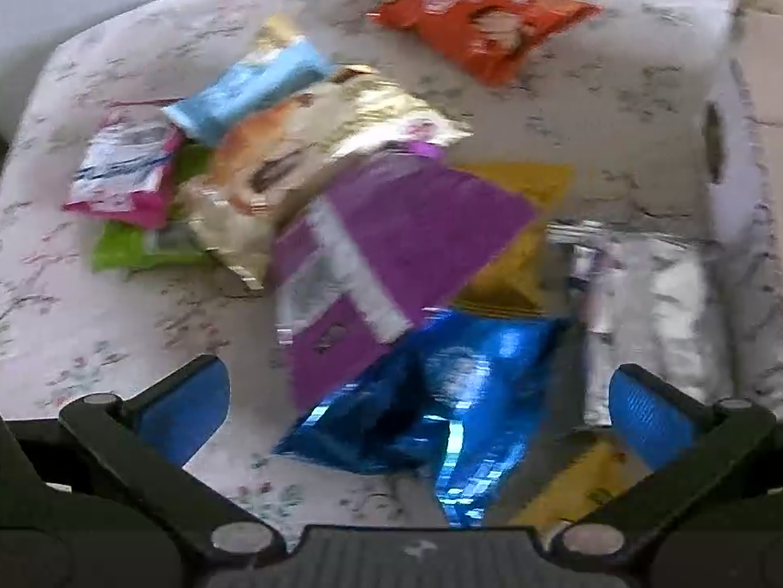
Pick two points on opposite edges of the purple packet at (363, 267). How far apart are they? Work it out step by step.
Actual size ≈ 8.1 cm
Edge pixels: (283, 344), (465, 172)
Size in the image = √((465 - 283)² + (344 - 172)²) = 250 px
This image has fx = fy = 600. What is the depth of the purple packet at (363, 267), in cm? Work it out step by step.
Distance from the camera = focal length · actual size / size in the image = 600 · 8.1 / 250 = 19.4 cm
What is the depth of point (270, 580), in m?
0.049
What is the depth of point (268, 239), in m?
0.229
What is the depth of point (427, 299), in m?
0.169
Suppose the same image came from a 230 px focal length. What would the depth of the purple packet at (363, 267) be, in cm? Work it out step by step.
Distance from the camera = focal length · actual size / size in the image = 230 · 8.1 / 250 = 7.5 cm
